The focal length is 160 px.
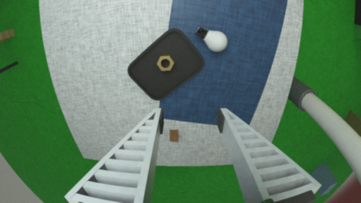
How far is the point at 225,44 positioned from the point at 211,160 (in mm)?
450

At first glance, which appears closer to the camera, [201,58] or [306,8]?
[201,58]

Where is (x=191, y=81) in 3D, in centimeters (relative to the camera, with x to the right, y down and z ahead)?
(3.2, -5.6, 44.7)

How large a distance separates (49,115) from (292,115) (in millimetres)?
2479

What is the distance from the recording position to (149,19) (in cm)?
36.6

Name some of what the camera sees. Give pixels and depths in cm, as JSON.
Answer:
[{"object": "block", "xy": [174, 135], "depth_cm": 50.7}, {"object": "nut", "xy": [164, 67], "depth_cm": 41.2}, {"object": "tray", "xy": [165, 80], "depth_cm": 44.3}, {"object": "bulb", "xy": [212, 39], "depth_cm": 34.5}]

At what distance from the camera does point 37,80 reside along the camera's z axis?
3.682 ft

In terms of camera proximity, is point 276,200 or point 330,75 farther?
point 330,75

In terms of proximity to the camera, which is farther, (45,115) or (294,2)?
(45,115)

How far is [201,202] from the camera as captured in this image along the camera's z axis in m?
2.022

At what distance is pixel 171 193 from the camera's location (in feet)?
6.175

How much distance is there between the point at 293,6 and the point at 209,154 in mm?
586

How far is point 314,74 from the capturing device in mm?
1066

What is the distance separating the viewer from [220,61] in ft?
1.368

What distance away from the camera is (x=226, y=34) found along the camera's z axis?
380 mm

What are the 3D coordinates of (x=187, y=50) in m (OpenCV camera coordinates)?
(0.018, -0.132, 0.401)

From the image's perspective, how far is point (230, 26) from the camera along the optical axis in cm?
37.0

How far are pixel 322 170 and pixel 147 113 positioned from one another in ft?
8.982
